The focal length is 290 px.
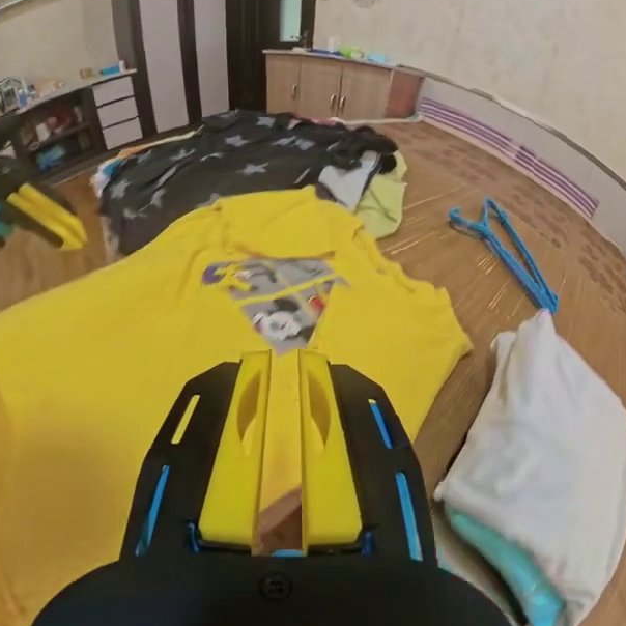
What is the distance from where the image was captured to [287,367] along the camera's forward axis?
0.32 m

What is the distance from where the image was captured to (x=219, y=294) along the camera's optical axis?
1.214 feet

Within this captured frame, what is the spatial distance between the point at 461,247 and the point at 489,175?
0.90 meters

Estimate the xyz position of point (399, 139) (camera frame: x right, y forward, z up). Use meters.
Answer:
(0.445, 1.306, 0.864)

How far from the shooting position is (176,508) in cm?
5.2

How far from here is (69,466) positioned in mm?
187

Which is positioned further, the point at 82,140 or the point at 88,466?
the point at 82,140

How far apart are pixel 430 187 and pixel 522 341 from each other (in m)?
0.74

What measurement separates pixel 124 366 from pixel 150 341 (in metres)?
0.04

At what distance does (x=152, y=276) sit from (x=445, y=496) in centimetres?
43.8

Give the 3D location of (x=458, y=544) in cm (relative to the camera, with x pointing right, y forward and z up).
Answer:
(19.2, 26.0, -26.9)

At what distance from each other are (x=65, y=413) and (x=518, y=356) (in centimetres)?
52.5

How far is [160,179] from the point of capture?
58.8cm

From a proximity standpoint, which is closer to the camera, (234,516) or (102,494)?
(234,516)

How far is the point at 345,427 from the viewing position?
0.08m

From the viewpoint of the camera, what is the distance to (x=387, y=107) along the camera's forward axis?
5.279 feet

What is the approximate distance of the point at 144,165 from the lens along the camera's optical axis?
2.187ft

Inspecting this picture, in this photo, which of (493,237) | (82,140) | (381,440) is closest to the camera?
(381,440)

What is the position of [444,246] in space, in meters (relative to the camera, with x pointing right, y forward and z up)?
(0.307, 0.649, 0.161)

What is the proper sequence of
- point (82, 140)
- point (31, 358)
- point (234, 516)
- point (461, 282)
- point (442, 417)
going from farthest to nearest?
point (82, 140), point (461, 282), point (442, 417), point (31, 358), point (234, 516)

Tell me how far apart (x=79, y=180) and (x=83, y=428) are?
289.8 centimetres

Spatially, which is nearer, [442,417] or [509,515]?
[509,515]

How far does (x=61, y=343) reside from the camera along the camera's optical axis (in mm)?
264
